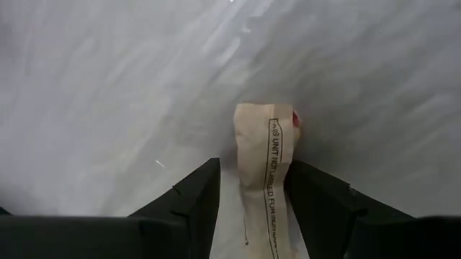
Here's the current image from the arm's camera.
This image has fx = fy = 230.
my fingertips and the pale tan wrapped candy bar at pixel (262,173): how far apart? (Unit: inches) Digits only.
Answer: 0.6
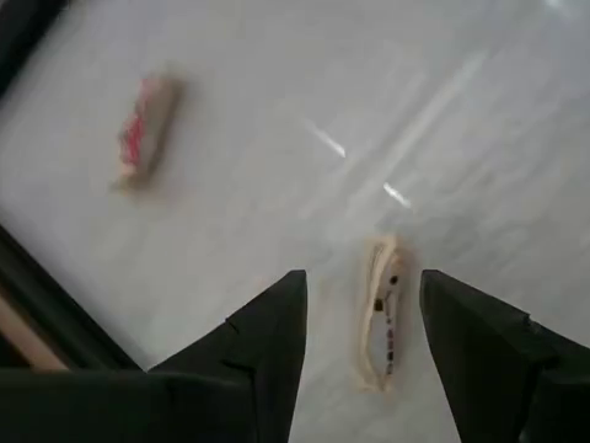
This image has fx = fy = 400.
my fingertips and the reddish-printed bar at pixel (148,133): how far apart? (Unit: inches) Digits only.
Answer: 6.9
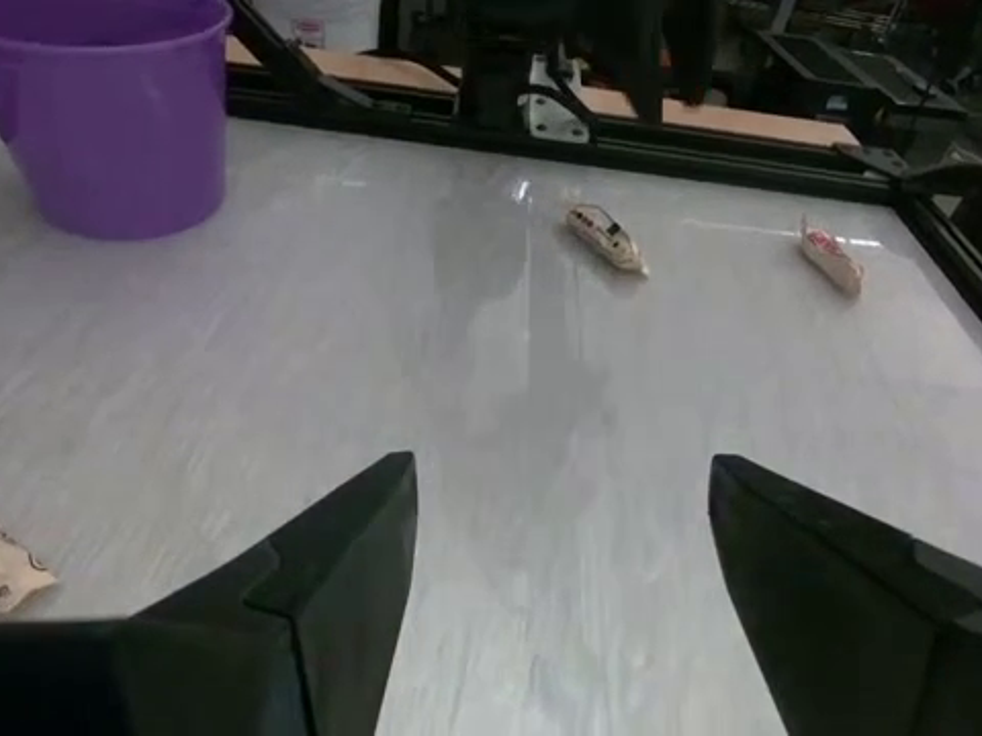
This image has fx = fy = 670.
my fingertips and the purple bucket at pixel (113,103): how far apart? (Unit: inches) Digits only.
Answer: 13.5
